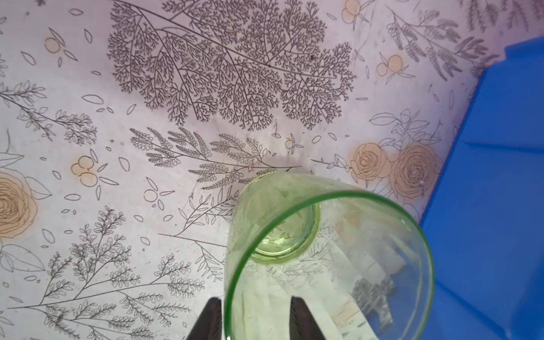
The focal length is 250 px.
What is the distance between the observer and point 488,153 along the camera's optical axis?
176 mm

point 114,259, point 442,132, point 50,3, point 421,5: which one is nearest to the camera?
point 50,3

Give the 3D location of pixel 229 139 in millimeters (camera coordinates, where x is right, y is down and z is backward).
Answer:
(-29, -19, -165)

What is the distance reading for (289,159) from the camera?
0.178m

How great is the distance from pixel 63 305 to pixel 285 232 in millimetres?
155

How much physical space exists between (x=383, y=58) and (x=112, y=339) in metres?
0.265

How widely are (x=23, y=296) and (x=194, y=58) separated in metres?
0.179

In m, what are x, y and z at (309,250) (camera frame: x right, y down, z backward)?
(0.027, 0.057, -0.193)

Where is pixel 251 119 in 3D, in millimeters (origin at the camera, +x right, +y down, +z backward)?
(-15, -31, -166)

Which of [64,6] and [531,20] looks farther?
[531,20]

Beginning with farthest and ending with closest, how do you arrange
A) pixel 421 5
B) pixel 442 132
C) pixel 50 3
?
pixel 442 132 > pixel 421 5 > pixel 50 3

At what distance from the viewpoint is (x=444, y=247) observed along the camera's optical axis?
186 mm

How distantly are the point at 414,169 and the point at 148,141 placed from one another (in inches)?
7.71

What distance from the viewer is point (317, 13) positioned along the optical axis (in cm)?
16.5

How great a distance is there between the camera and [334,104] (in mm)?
179

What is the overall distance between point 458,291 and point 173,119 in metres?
0.205

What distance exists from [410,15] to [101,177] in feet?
0.752

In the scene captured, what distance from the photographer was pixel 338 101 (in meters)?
0.179

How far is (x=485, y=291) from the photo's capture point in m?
0.149

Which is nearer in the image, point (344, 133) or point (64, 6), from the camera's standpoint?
point (64, 6)

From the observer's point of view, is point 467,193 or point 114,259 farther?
point 467,193

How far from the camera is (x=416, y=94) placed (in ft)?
0.633

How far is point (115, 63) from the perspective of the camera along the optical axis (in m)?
0.141
